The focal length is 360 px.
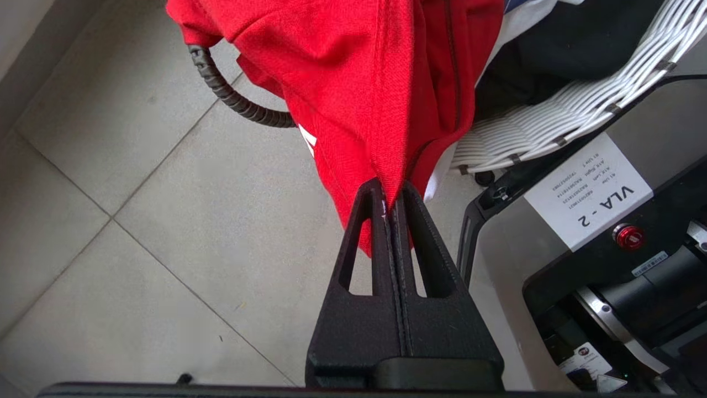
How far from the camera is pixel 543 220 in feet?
1.33

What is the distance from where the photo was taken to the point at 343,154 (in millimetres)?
177

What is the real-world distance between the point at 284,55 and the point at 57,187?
76.1cm

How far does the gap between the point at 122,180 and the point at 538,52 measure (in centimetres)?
73.0

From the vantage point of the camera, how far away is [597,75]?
30.4 cm

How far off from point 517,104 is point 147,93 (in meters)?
0.61

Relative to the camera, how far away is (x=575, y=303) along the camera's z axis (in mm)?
491

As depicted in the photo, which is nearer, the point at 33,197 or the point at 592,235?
the point at 592,235

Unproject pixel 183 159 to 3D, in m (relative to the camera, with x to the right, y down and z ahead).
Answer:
(-0.325, -0.084, 0.676)

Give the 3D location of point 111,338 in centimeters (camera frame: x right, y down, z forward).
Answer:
(-55.4, 30.7, 81.0)

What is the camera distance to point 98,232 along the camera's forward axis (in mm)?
732

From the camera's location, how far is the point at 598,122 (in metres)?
0.28

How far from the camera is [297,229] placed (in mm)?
708

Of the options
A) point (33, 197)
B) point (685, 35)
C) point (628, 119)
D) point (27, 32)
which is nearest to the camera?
point (685, 35)

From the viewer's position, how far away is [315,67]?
0.18 meters

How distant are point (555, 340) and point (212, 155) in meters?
0.64
